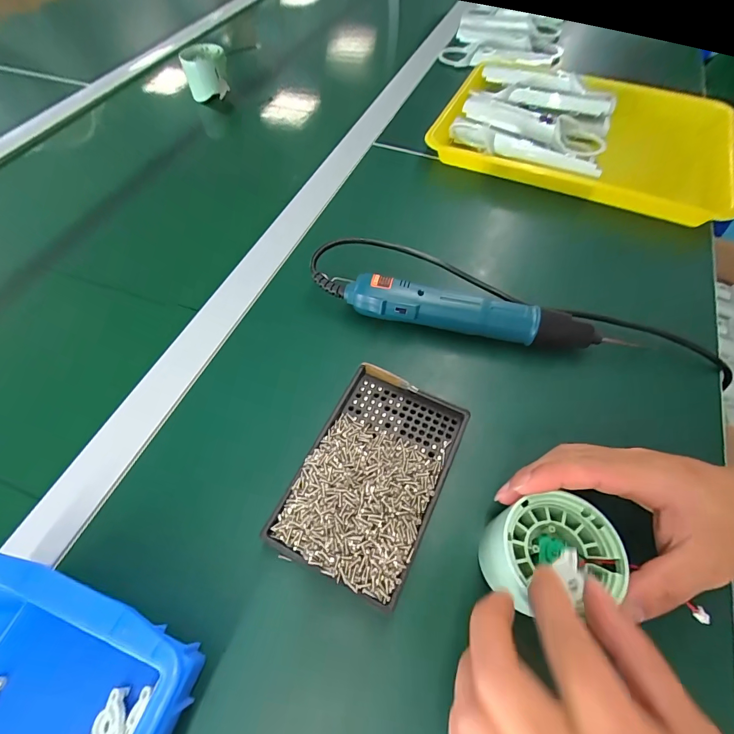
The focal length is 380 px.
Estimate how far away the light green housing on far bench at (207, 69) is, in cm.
59.7
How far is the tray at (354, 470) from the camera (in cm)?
25.3
